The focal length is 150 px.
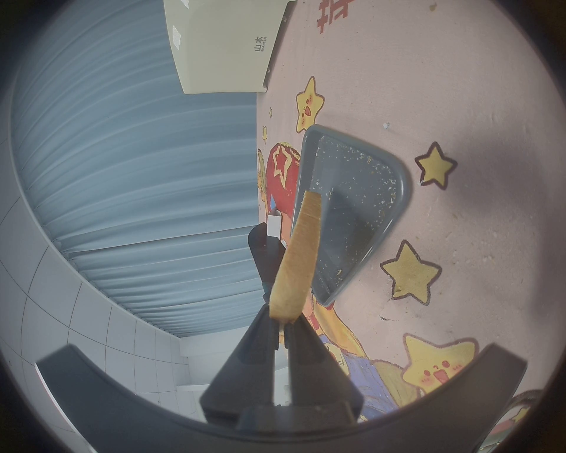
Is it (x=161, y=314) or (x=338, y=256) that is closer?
(x=338, y=256)

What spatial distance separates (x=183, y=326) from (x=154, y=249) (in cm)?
224.6

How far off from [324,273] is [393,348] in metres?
0.097

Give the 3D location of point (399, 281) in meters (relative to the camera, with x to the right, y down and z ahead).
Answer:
(0.070, 0.033, 0.075)

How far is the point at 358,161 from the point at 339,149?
0.022m

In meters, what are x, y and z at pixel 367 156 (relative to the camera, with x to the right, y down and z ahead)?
(0.050, -0.041, 0.079)

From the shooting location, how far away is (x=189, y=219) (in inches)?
40.06

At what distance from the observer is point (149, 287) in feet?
4.329

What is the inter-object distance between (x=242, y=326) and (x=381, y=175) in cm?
390.4

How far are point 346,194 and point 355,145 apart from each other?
3.5cm

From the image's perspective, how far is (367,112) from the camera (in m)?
0.073

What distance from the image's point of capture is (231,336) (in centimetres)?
294.2

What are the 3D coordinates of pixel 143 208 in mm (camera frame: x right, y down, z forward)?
(-951, -118, 816)

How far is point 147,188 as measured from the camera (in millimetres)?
737

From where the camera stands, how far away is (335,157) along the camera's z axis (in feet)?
0.359

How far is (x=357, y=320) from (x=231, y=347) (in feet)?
13.091

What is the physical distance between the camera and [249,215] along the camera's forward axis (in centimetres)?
114.8

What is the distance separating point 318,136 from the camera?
0.119 m

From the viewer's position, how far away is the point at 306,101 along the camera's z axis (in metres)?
0.130

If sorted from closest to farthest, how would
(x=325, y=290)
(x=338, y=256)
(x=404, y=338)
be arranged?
(x=404, y=338) → (x=338, y=256) → (x=325, y=290)

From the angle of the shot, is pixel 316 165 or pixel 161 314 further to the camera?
pixel 161 314

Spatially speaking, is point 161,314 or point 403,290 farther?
point 161,314

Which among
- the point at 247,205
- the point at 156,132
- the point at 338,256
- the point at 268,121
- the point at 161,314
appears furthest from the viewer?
the point at 161,314
